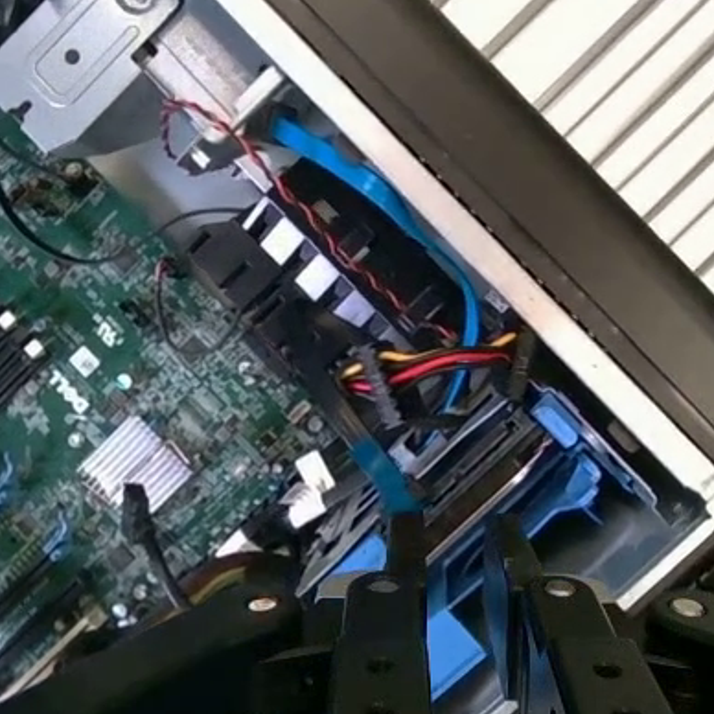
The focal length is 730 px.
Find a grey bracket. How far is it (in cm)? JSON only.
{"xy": [67, 65], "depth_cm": 29.3}
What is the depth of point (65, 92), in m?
0.293
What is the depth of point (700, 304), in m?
0.220
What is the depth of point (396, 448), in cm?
29.4
